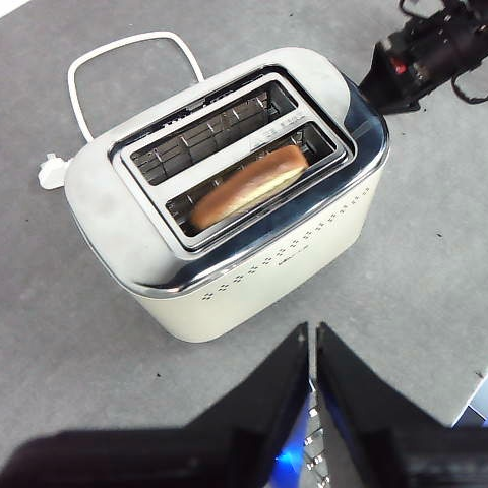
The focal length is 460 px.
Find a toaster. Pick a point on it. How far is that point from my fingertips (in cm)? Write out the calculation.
Where the fingertips would meet: pixel (312, 337), depth ≈ 13.3 cm
Toaster: pixel (136, 182), depth ≈ 34.5 cm
Forward = object depth - fingertip depth = 34.5 - 13.3 = 21.2 cm
Right of the fingertips ≈ -13.1 cm
Down from the fingertips ≈ -7.3 cm
Total distance = sqrt(forward^2 + right^2 + down^2) = sqrt(21.2^2 + (-13.1)^2 + (-7.3)^2) = 26.0 cm
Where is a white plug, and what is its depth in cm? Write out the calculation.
Location: (53, 170)
Edge pixels: (47, 189), (57, 156)
Size in the image = sqrt((57 - 47)^2 + (189 - 156)^2) = 34 px
True size ≈ 4.0 cm
Depth = focal length * true size / size in the image = 460 * 4.0 / 34 = 54.1 cm
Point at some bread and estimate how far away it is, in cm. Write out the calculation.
Location: (271, 173)
Edge pixels: (191, 222), (302, 154)
Size in the image = sqrt((302 - 191)^2 + (222 - 154)^2) = 130 px
True size ≈ 9.7 cm
Depth = focal length * true size / size in the image = 460 * 9.7 / 130 = 34.3 cm
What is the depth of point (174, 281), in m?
0.319
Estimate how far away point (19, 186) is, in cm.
53.7
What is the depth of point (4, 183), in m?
0.538
